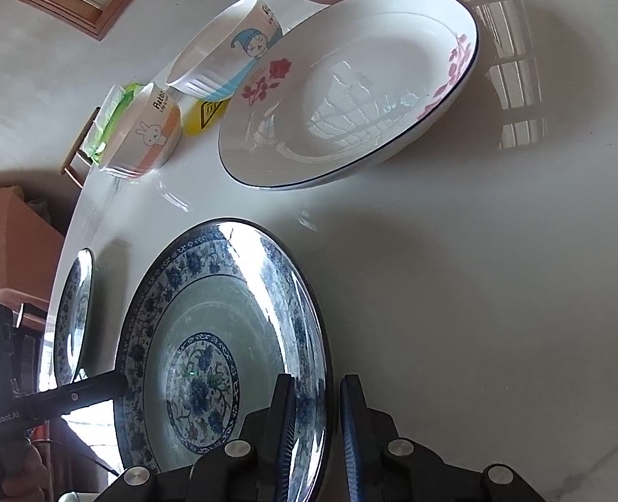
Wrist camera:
| the spot at pixel (75, 111) distance to camera | 125.8cm |
| the spot at pixel (108, 71) distance from lens | 109.1cm |
| extra camera distance the spot at pixel (236, 49) compared to the spot at pixel (388, 289) | 8.3cm |
| the spot at pixel (398, 222) depth value | 14.2cm |
